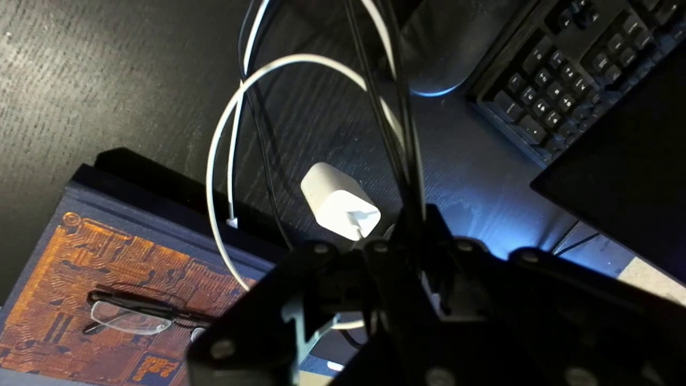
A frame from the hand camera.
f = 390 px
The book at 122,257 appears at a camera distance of 274 mm.
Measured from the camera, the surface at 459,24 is 301 mm away.
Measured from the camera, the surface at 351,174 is 363 mm away.
